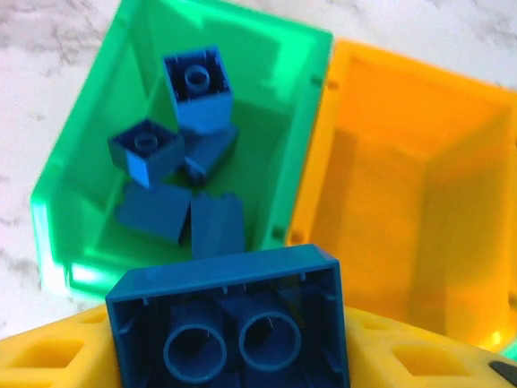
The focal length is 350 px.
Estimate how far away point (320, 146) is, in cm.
18.1
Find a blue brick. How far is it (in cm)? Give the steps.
Position in the image: (228, 338)
Opposite edges: (117, 355), (343, 319)
Apparent size = √((343 - 117)² + (355 - 319)²) = 229 px
Real size ≈ 4.8 cm
Depth = focal length · real size / apparent size = 350 · 4.8 / 229 = 7.3 cm
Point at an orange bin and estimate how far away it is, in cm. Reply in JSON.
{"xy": [410, 185], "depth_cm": 26.6}
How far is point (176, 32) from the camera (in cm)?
21.9
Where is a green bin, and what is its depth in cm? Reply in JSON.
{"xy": [275, 57], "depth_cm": 21.8}
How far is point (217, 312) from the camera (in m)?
0.076
